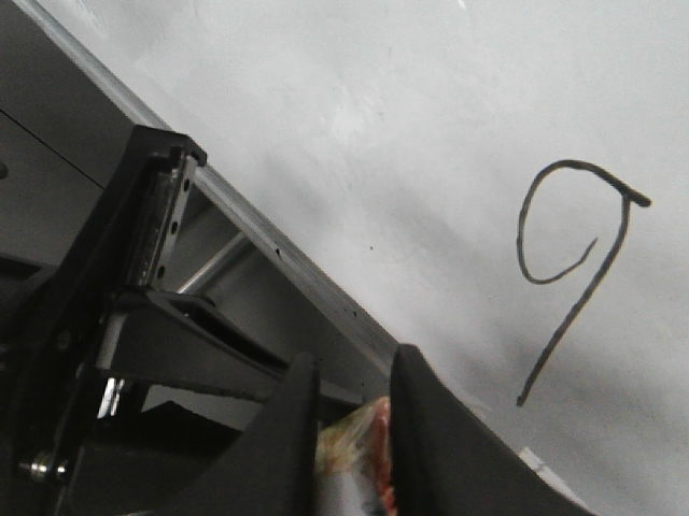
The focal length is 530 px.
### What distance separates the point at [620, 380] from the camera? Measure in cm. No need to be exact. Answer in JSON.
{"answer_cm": 19}

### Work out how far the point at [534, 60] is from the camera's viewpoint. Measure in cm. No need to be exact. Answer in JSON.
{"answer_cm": 18}

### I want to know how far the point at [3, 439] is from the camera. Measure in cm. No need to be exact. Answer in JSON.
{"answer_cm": 14}

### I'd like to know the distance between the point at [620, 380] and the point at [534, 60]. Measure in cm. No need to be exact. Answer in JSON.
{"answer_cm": 11}

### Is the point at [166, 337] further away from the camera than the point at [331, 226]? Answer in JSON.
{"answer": false}

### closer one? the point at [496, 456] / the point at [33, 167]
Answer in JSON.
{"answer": "point at [496, 456]"}

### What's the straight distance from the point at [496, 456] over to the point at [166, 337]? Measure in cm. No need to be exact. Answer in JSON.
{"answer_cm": 10}

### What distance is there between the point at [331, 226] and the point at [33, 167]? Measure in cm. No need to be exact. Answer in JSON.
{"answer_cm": 92}

